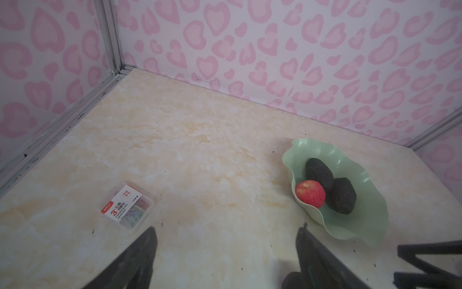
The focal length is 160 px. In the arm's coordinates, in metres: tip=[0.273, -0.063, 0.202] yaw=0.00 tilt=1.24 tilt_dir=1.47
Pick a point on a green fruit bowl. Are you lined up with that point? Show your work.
Green fruit bowl: at (360, 225)
Going straight down, the gripper lands at: (187, 281)
Gap right in the picture ≈ 0.319 m
Gap up in the picture ≈ 0.080 m
Picture right, in the arm's axes = (cos(yaw), sin(yaw)) = (cos(0.00), sin(0.00)) = (1.000, 0.000)
Picture up, in the arm's axes = (-sin(yaw), cos(yaw)) = (0.000, 1.000)
Move = gap right * picture right + gap up * picture up = 0.319 * (1.000, 0.000) + 0.080 * (0.000, 1.000) = (0.319, 0.080) m
New position = tip + move = (0.273, -0.063) + (0.319, 0.080) = (0.592, 0.017) m
Length of the move = sqrt(0.319^2 + 0.080^2) = 0.329 m
Lined up (within 0.02 m)? 0.329 >= 0.02, so no
